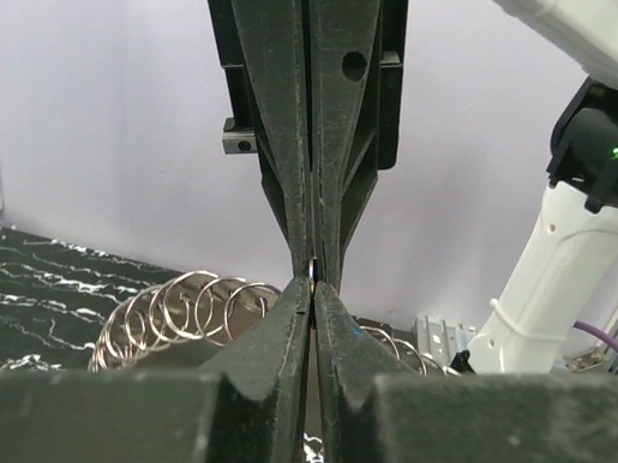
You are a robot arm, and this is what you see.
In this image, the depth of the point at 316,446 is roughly 20 in.
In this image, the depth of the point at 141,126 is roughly 28 in.
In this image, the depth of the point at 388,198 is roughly 27 in.
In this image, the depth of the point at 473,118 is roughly 25 in.
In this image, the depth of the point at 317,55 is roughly 6 in.
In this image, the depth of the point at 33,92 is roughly 29 in.
